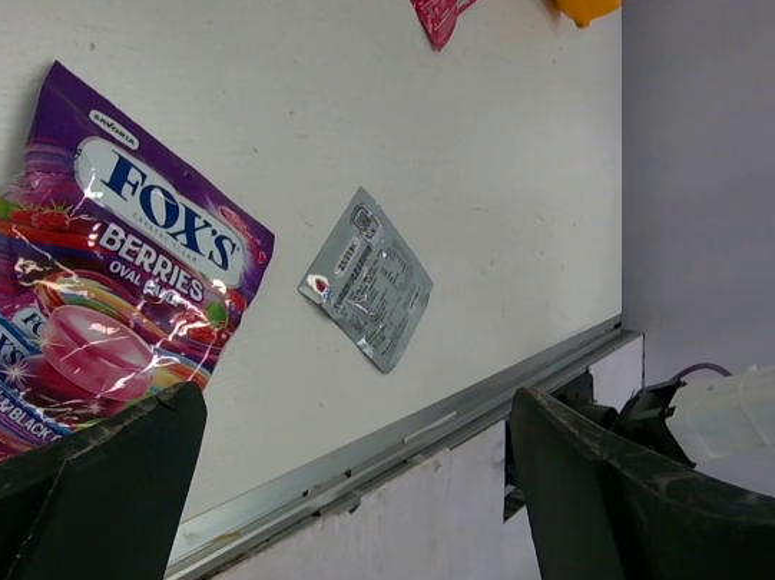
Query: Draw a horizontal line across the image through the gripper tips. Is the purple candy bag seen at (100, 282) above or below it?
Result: above
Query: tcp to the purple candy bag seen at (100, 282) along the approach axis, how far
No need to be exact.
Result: 83 mm
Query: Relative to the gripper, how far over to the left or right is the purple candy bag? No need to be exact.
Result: left: 110 mm
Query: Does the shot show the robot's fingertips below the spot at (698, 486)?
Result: no
